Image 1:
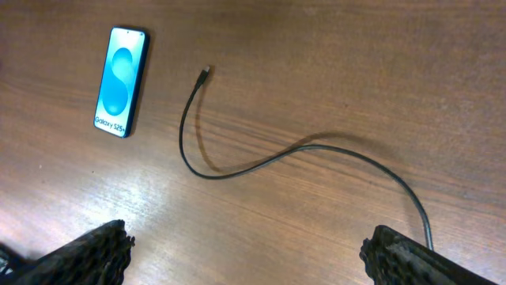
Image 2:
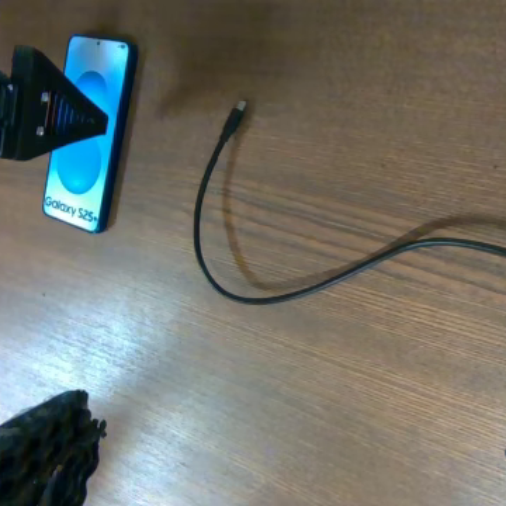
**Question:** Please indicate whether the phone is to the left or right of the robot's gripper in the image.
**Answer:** left

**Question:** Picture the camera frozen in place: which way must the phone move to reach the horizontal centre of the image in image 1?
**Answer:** right

